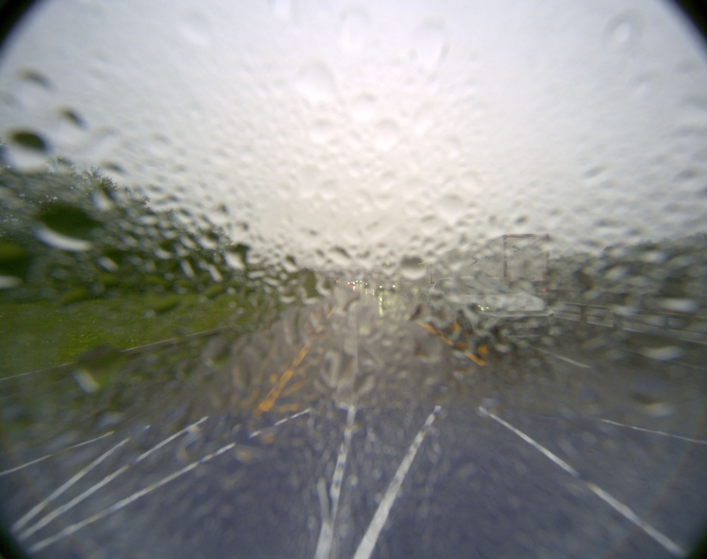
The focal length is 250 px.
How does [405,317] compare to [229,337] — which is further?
[405,317]

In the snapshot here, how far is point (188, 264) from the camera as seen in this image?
28121 mm

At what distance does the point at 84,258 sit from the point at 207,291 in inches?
441

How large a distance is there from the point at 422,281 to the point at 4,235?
4826 cm

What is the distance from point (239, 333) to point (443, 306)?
6.25 m

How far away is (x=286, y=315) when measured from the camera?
1186 centimetres

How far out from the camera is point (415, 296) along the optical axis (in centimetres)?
2208

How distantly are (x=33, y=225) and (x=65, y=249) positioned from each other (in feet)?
23.8

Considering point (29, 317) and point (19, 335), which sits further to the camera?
point (29, 317)

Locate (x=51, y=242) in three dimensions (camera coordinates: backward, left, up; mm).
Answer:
(-19568, 23868, 3118)

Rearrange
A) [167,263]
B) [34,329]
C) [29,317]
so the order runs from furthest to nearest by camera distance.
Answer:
[167,263], [29,317], [34,329]

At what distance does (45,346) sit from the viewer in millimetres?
7161

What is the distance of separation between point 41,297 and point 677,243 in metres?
64.8

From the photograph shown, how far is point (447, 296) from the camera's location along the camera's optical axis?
8.68 meters

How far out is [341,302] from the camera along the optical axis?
60.7 feet

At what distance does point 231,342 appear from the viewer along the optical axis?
6.89m

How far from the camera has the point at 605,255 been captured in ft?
127

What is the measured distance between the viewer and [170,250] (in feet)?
95.5

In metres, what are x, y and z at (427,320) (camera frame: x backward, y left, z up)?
(-9.19, -2.70, -1.42)

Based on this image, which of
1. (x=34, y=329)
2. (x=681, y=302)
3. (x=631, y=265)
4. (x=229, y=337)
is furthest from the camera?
(x=631, y=265)

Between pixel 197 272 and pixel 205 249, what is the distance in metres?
3.69

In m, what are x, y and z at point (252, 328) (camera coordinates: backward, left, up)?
(-8.46, 3.48, -1.58)

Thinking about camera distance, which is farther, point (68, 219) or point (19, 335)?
point (68, 219)
